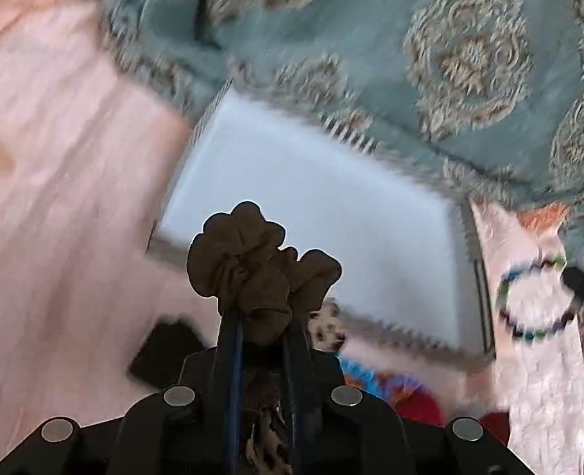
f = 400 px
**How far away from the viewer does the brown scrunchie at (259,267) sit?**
0.136m.

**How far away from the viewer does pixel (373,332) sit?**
0.298m.

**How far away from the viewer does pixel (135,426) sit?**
0.064m.

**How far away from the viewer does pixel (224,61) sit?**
0.436m.

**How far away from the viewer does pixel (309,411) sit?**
0.074m.

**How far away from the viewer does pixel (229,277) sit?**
0.136m.

